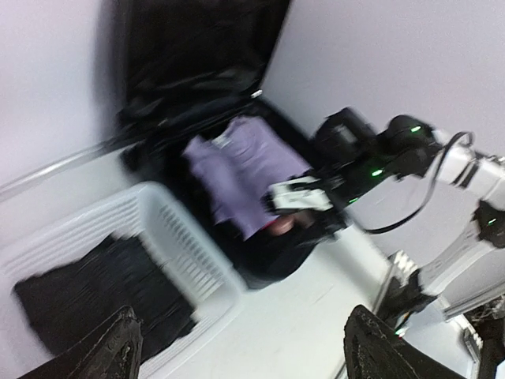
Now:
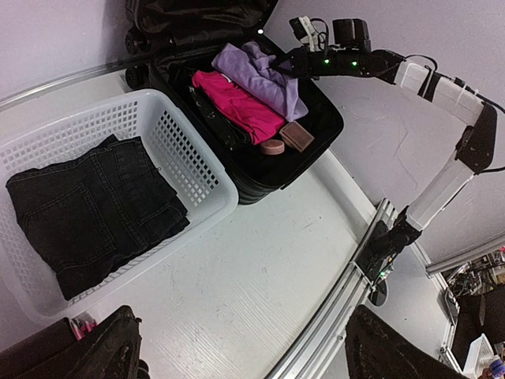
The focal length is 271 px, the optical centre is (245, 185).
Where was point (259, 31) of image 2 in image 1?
[255, 95]
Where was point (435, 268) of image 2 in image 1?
[455, 311]
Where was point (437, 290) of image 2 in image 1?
[456, 332]
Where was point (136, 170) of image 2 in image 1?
[142, 269]
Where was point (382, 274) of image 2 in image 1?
[399, 332]
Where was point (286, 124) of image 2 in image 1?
hidden
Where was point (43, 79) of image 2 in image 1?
[39, 164]
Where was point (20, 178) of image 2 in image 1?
[24, 285]
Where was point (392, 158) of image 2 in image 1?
[402, 212]
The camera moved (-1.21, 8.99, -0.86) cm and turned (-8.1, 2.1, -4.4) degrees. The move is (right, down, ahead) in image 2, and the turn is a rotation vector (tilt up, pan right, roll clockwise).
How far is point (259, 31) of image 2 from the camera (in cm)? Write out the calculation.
Same point in image 1: (255, 95)
Lens distortion: too large to triangulate
Depth ≈ 68.8 cm
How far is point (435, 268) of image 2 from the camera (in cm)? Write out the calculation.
Same point in image 1: (455, 311)
Lens distortion: too large to triangulate
Depth ≈ 71.0 cm
